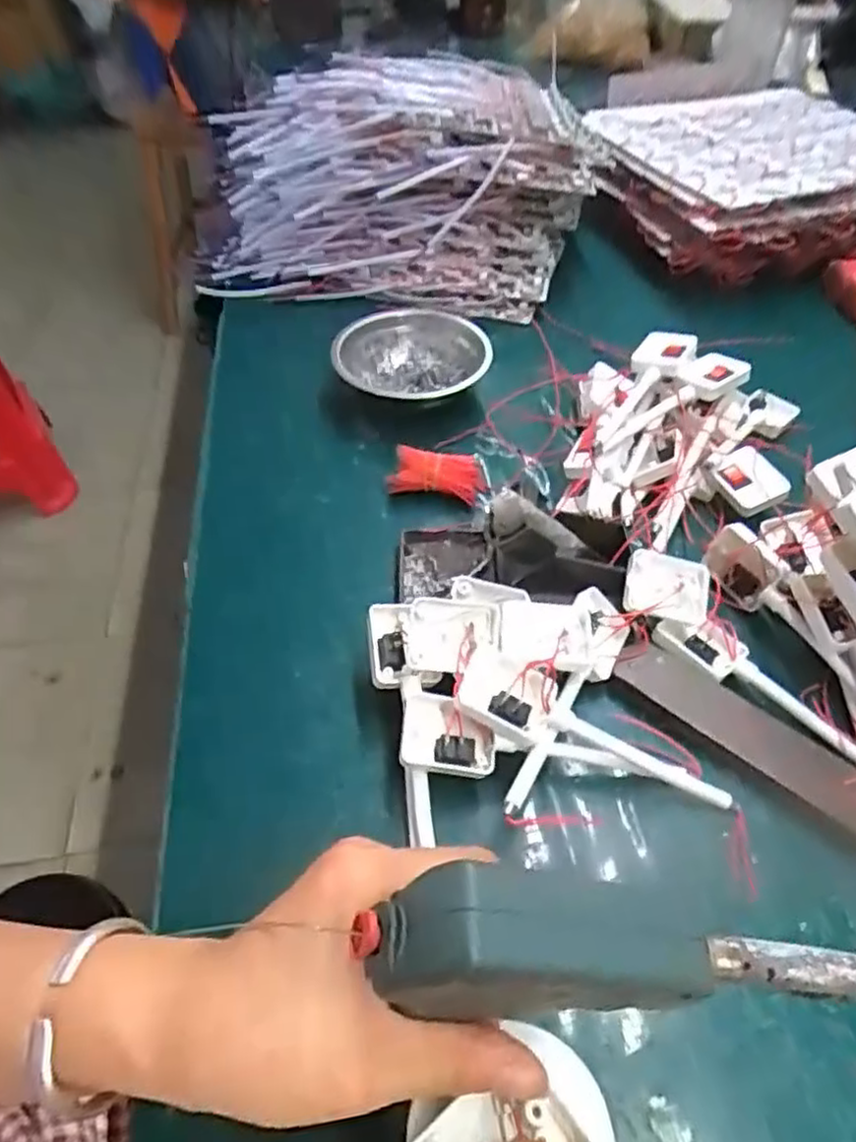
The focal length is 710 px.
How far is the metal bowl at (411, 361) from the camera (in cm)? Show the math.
Opposite edges: (330, 355), (493, 355)
True span: about 14.0 cm
Span in pixels = 493 - 330 = 163 px
Distance from the camera = focal length * true span / span in pixels = 710 * 14.0 / 163 = 61.0 cm
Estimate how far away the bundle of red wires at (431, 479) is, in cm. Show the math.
Opposite edges: (388, 476), (487, 490)
True span: about 7.3 cm
Span in pixels = sqrt((487 - 388)^2 + (490 - 476)^2) = 100 px
Distance from the camera = focal length * true span / span in pixels = 710 * 7.3 / 100 = 51.8 cm
